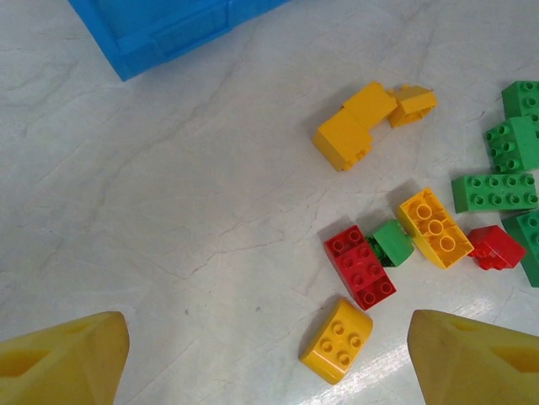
If the red lego located at (x=498, y=252) were exchanged with the yellow brick located at (x=338, y=343), would the red lego located at (x=498, y=252) have to travel leftward in the camera's view?
yes
If the image were flipped horizontally, which would be further left, the red lego located at (x=498, y=252) or the yellow brick located at (x=338, y=343)?
the red lego
If fog creeps into the image from the bottom edge, which of the green brick located at (x=491, y=191) or the red lego located at (x=498, y=252) is swallowed first?
the red lego
